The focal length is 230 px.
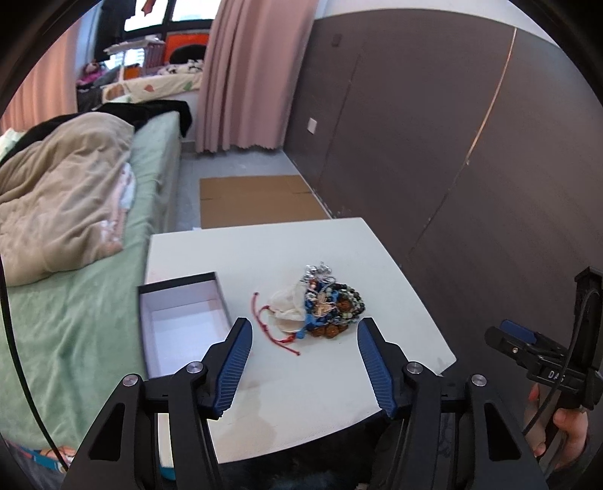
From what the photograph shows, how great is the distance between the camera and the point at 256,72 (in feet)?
3.751

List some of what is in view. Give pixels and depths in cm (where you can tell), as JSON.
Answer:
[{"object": "green-sheeted bed", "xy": [83, 320]}, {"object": "dark grey wall panels", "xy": [452, 132], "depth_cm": 53.5}, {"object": "white square table", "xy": [302, 396], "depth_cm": 24.4}, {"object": "red drawstring", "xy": [264, 327], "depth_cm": 29.5}]

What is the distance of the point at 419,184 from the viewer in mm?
714

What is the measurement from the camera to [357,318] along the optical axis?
338mm

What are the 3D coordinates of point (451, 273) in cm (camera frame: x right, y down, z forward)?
(48.0, 3.7, 64.2)

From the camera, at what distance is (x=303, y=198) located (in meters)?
1.355

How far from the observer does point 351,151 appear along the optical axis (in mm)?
1019

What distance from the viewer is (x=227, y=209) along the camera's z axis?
1.147 meters

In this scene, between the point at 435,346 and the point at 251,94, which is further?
the point at 251,94

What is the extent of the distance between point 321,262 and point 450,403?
0.346 metres

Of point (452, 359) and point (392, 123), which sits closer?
point (452, 359)

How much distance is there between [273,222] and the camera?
3.753 ft

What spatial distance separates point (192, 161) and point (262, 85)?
0.737 m

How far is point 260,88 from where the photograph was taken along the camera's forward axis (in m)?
1.267

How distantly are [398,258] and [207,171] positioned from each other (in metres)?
1.272

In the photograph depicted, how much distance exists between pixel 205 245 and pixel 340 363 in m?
0.282

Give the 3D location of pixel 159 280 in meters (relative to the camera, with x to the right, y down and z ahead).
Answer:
(-0.217, 0.027, 0.302)

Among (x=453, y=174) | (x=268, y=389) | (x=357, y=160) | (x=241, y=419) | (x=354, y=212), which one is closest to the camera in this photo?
(x=241, y=419)
